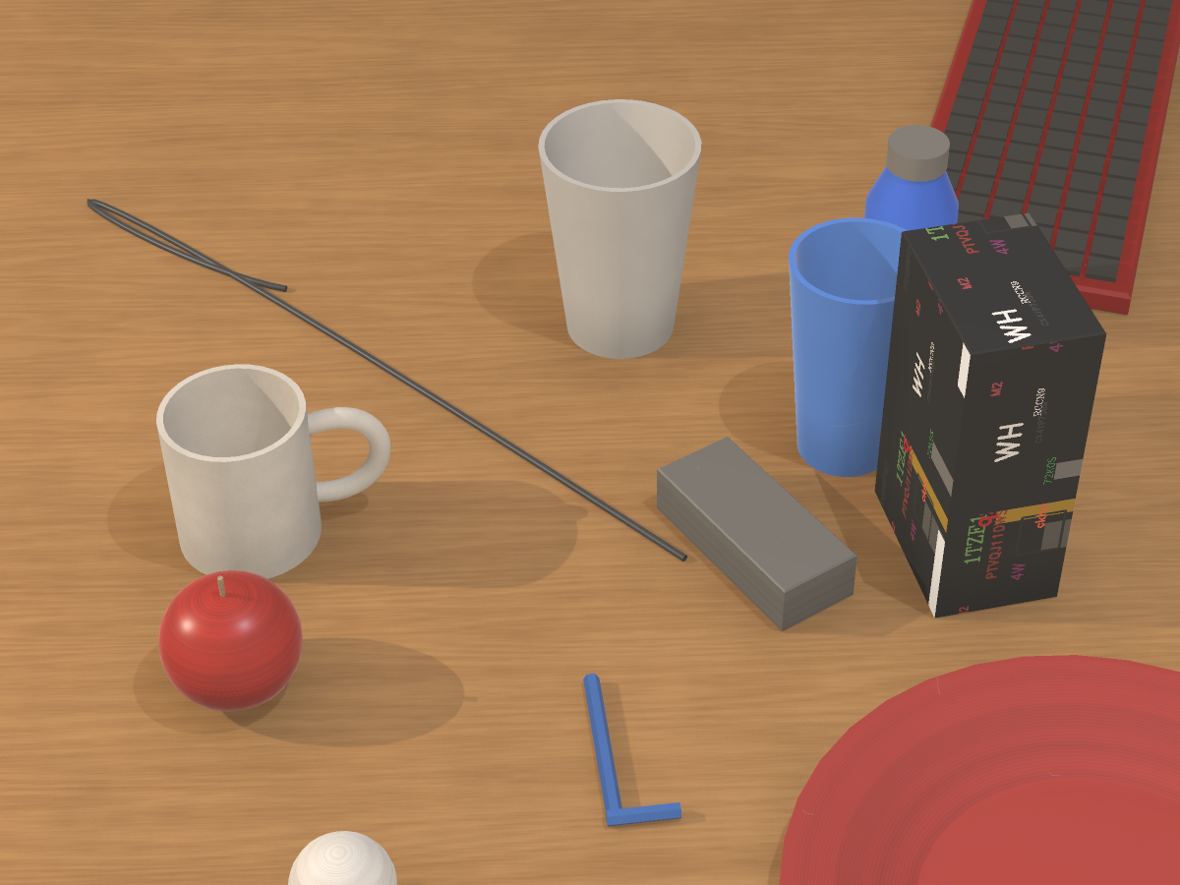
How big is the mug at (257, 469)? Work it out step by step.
Physical span: about 10.3 cm
Endpoints: (169, 486), (389, 444)
Span in the image = sqrt((389 - 169)^2 + (486 - 444)^2) = 224 px
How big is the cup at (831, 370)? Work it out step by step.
Physical span: about 12.5 cm
Endpoints: (819, 470), (851, 219)
Span in the image = sqrt((851 - 819)^2 + (470 - 219)^2) = 253 px
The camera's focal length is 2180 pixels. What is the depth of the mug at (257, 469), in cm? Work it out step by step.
Distance = focal length * physical span / span in the image = 2180 * 10.3 / 224 = 100.2 cm
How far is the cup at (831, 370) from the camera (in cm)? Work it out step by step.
Distance = focal length * physical span / span in the image = 2180 * 12.5 / 253 = 107.7 cm
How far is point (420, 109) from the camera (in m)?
1.309
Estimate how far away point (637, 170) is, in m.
1.126
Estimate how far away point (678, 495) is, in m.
1.022
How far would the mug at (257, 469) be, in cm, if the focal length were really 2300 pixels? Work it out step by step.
Distance = focal length * physical span / span in the image = 2300 * 10.3 / 224 = 105.8 cm
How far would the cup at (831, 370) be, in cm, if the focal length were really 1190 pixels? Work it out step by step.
Distance = focal length * physical span / span in the image = 1190 * 12.5 / 253 = 58.8 cm
